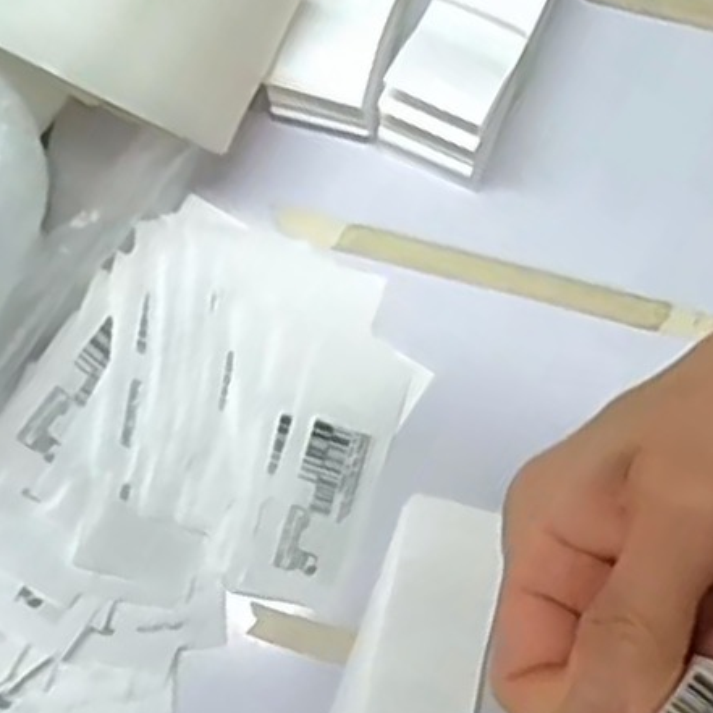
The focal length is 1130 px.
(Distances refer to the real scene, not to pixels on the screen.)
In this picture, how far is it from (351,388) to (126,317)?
0.215ft

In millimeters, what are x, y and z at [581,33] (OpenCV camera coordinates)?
(72, -103, 364)

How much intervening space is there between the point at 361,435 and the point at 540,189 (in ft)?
0.316

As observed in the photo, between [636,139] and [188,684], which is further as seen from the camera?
[636,139]

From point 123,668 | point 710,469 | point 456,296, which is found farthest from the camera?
point 456,296

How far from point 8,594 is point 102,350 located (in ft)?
0.223

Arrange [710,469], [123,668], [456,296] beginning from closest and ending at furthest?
[710,469]
[123,668]
[456,296]

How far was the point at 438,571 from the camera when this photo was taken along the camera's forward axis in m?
0.312

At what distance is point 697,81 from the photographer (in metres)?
0.360

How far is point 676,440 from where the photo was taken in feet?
0.748

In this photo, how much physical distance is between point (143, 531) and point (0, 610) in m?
0.041

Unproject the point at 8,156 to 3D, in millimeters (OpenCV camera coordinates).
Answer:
(-86, -49, 284)

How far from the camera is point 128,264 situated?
0.316 metres

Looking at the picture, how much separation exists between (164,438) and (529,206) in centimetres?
13.2

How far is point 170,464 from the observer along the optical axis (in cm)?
30.6

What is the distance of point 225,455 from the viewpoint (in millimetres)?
311

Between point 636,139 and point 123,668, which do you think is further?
point 636,139

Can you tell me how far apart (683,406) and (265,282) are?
0.135 meters

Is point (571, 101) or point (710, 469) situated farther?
point (571, 101)

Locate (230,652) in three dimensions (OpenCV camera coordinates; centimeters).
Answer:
(-3.5, 8.2, 31.0)

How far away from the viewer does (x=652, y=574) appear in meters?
0.222

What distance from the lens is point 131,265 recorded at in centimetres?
31.6

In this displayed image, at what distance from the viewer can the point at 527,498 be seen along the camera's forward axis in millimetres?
247
